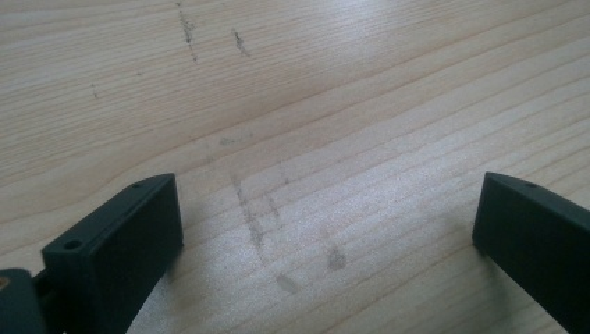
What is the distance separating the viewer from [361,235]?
0.104 metres

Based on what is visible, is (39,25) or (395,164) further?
(39,25)

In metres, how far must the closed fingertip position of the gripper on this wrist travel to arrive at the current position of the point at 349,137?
0.023

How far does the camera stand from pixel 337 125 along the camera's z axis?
0.121 meters

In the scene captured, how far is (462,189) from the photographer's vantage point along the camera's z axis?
0.111 m

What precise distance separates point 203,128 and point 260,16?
6.6 centimetres

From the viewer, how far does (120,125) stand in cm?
12.0

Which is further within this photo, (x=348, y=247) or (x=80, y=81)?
(x=80, y=81)

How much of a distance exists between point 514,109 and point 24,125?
0.653 ft

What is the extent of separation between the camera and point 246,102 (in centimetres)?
12.5

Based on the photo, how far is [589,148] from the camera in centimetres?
11.7

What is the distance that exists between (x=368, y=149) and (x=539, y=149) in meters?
0.067

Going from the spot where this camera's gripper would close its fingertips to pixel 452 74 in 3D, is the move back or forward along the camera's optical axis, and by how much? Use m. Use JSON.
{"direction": "forward", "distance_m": 0.019}

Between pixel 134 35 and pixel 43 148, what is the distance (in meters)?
0.063

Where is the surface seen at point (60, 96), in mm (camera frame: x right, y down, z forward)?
(-98, -29, 125)

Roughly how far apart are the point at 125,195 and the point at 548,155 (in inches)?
5.76

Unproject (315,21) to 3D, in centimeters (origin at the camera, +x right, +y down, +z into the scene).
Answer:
(1.0, -7.0, 14.4)

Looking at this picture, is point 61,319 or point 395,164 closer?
point 61,319

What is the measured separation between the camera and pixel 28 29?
0.139 m

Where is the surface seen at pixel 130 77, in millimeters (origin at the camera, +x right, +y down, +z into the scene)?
(-71, -39, 129)

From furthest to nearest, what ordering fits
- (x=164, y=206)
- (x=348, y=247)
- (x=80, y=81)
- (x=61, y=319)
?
(x=80, y=81), (x=348, y=247), (x=164, y=206), (x=61, y=319)

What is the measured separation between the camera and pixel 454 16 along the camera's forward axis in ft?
0.483

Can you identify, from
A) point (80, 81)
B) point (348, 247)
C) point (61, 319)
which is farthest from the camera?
point (80, 81)

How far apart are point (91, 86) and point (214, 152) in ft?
0.209

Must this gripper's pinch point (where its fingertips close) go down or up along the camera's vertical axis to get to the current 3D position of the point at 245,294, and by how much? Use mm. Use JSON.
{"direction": "down", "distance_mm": 33}

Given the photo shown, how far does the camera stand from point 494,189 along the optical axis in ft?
0.245

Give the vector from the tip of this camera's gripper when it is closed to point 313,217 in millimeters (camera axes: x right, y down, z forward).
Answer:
(-3, 10, -7)
